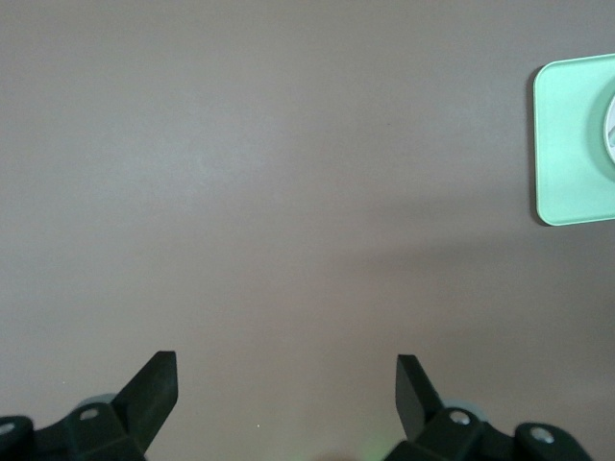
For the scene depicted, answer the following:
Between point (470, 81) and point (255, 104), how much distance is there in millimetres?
353

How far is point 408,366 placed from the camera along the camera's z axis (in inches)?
5.33

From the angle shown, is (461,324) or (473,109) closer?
(473,109)

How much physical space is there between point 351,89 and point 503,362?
55.2cm

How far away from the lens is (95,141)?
622 mm

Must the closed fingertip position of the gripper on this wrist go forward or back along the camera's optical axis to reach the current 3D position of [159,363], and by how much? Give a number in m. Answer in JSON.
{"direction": "back", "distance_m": 0.027}

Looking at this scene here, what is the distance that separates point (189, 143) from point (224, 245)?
0.181 m

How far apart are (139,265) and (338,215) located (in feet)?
1.179

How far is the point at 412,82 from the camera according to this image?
60.3 centimetres

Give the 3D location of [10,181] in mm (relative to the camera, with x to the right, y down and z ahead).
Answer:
(-515, -90, 632)

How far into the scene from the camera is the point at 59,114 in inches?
24.23

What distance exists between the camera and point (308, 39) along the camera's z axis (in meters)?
0.596

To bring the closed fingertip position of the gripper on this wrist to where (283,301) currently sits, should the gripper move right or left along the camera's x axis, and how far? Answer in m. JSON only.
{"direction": "left", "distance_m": 0.037}

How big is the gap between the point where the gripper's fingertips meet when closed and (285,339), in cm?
52.2

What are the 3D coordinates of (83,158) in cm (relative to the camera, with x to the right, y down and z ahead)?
(-38.5, -12.8, 62.6)

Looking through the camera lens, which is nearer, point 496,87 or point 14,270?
point 496,87

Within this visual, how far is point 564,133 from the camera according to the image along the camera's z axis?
0.610 meters

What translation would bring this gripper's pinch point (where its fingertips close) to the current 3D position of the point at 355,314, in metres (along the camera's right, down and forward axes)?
(0.089, 0.080, 0.498)

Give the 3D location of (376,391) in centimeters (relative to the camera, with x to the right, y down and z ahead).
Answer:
(12.1, 28.9, 68.3)

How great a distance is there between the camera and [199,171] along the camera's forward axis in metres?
0.628

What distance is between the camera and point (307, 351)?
0.673m

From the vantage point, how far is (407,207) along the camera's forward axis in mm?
634

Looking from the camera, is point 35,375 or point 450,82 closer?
point 450,82

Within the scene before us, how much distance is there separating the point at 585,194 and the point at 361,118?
0.401 metres

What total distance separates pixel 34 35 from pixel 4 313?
483 millimetres
